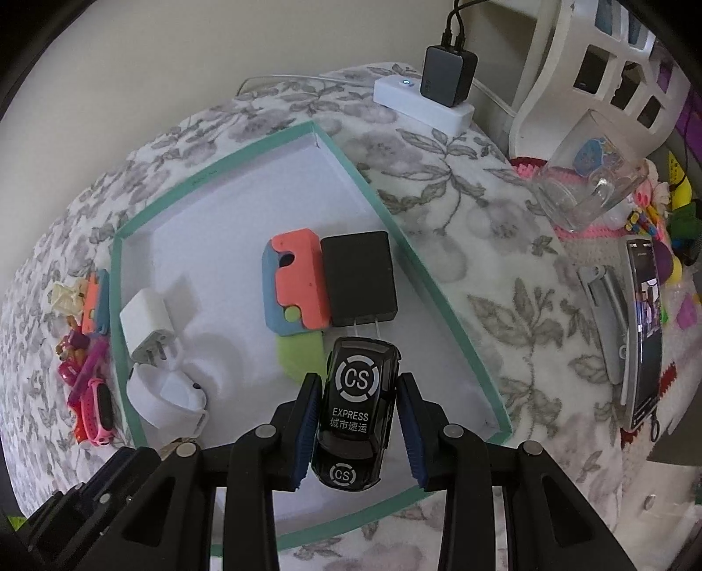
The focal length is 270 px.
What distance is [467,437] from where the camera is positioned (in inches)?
2.84

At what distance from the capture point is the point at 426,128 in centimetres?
24.1

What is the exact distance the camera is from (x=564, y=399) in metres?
0.151

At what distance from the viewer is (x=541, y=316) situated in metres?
0.171

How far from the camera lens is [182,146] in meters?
0.262

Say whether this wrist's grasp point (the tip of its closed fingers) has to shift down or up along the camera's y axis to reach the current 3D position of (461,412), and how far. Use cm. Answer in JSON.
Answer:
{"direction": "down", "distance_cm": 2.9}

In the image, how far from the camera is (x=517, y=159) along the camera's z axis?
0.230 m

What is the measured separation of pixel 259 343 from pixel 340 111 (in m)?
0.273

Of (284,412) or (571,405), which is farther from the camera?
(571,405)

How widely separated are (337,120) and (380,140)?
0.063 m

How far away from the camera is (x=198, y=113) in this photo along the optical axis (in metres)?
0.292

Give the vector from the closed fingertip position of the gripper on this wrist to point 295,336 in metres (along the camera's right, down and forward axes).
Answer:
(-0.037, -0.020, 0.029)

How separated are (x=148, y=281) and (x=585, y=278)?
405 mm

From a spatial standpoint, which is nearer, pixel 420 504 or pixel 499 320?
pixel 420 504

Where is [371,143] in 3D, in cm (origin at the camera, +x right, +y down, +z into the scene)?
(1.6, -16.5, 23.3)

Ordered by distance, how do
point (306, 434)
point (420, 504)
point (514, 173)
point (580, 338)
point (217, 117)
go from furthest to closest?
point (217, 117)
point (514, 173)
point (580, 338)
point (420, 504)
point (306, 434)

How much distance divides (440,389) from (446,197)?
0.508 ft

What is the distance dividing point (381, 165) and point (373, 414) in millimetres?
212

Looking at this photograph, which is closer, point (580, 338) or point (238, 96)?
point (580, 338)

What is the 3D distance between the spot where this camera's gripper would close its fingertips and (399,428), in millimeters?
51

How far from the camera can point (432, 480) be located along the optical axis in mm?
63

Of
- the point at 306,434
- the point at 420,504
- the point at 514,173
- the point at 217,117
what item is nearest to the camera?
the point at 306,434

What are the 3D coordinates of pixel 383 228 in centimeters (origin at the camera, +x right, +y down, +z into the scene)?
(2.1, -6.0, 19.4)

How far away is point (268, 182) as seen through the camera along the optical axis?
21.9 cm

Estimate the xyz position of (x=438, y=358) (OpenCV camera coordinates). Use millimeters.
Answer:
(53, 31, 165)

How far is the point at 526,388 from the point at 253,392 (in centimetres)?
18.8

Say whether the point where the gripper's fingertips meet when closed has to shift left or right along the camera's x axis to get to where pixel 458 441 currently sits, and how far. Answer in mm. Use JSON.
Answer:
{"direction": "right", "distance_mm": 30}
